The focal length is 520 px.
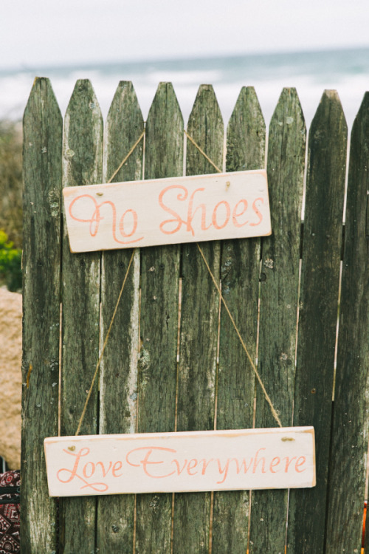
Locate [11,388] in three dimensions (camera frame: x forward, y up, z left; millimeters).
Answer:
(3074, -661, 1023)

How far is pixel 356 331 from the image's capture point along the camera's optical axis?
2029 millimetres

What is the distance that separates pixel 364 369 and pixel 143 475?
3.13ft

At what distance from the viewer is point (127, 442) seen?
201cm

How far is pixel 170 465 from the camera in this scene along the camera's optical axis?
201 cm

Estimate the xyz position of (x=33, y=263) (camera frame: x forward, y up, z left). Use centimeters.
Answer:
(196, 5, 57)

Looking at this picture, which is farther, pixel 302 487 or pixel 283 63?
pixel 283 63

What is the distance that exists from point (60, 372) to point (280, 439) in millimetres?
887

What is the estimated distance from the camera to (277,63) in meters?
18.3

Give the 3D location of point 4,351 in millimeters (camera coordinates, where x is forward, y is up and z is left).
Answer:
(3119, -449, 1077)

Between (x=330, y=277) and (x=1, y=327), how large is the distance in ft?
6.72

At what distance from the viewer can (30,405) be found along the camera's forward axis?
2.02 m

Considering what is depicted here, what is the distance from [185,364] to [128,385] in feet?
0.77

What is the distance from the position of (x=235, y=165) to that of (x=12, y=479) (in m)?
1.78

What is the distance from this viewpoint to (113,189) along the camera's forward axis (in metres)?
1.88

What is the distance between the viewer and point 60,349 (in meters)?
2.00

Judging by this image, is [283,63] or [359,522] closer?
[359,522]

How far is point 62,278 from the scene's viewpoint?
1968 millimetres

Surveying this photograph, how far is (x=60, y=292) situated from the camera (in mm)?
1978

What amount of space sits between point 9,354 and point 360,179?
2.22 metres
